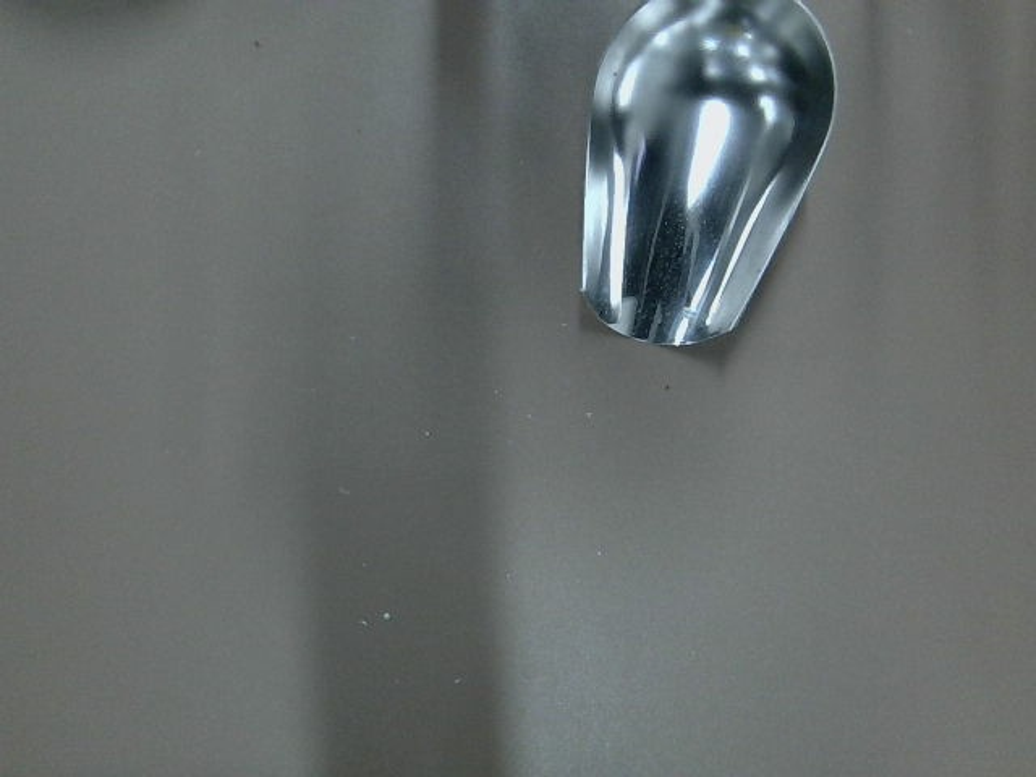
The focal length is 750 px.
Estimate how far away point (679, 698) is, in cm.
34.2
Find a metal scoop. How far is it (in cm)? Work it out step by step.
Location: (714, 96)
Edge pixels: (589, 163), (810, 177)
Apparent size = √((810 − 589)² + (177 − 163)²) = 221 px
Real size ≈ 9.1 cm
Distance from the camera = focal length × real size ÷ apparent size = 750 × 9.1 ÷ 221 = 30.9 cm
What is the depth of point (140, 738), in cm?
35.4
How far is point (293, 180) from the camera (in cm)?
35.3
